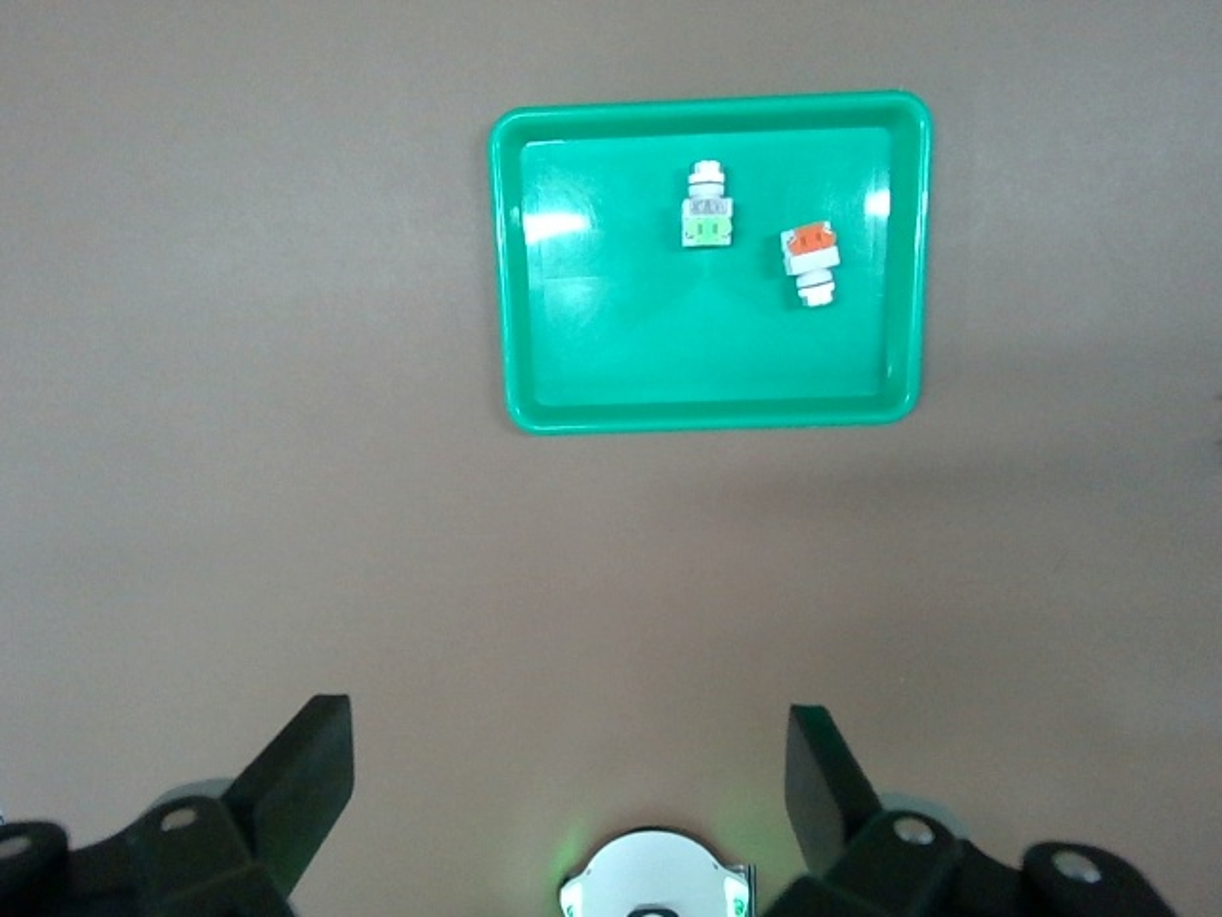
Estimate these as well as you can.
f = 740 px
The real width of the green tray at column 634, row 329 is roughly 335 mm.
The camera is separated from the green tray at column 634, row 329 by 618 mm.
